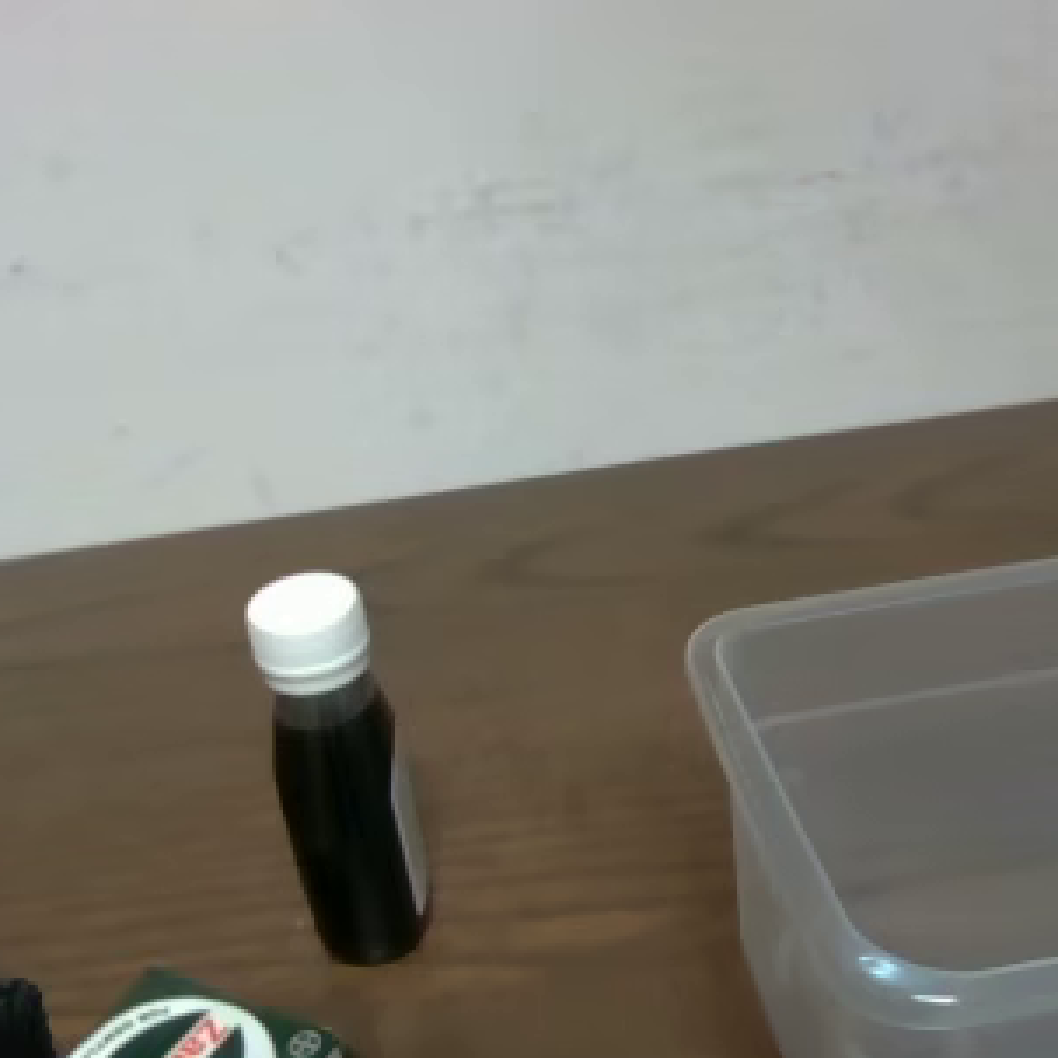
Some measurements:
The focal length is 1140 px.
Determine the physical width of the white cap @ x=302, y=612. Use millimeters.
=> 30 mm
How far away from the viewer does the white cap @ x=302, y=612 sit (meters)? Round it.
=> It's about 0.30 m away.
